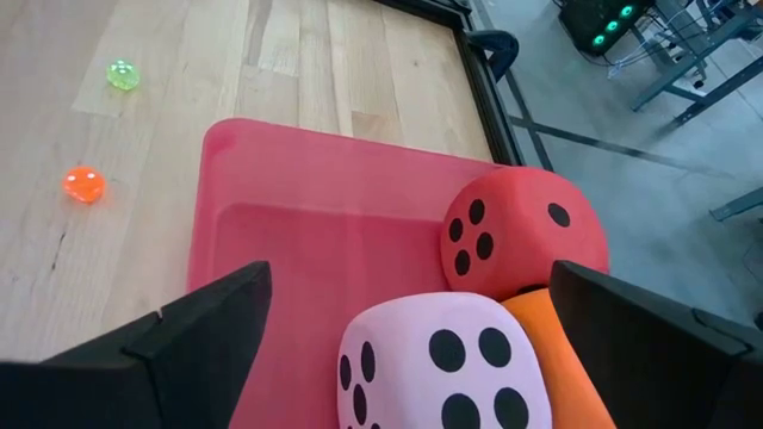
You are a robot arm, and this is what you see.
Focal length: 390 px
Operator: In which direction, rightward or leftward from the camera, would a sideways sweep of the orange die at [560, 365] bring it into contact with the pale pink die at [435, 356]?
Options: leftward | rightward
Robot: leftward
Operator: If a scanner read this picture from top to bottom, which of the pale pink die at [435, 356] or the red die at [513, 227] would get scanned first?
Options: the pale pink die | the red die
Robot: the red die
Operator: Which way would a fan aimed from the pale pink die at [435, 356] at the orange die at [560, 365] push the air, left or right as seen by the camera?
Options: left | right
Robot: right
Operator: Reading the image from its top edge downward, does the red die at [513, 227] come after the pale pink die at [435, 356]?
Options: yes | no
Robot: no
